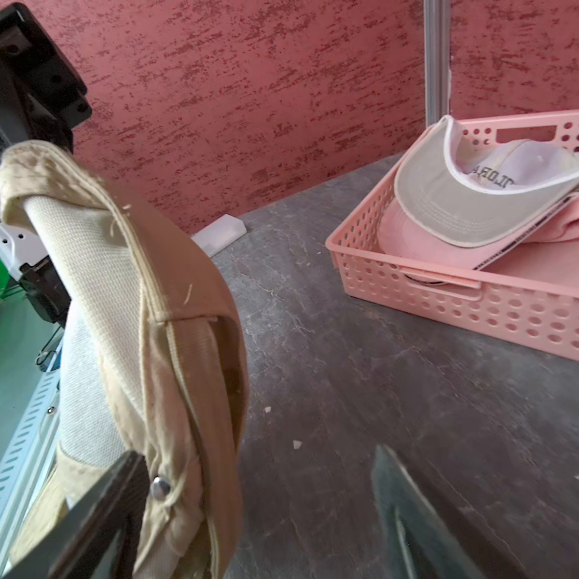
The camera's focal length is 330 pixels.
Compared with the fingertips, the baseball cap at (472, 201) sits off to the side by 0.27 m right.
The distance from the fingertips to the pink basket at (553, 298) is 0.28 m.
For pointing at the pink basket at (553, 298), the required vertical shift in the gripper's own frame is down.
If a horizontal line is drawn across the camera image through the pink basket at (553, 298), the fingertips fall below it.
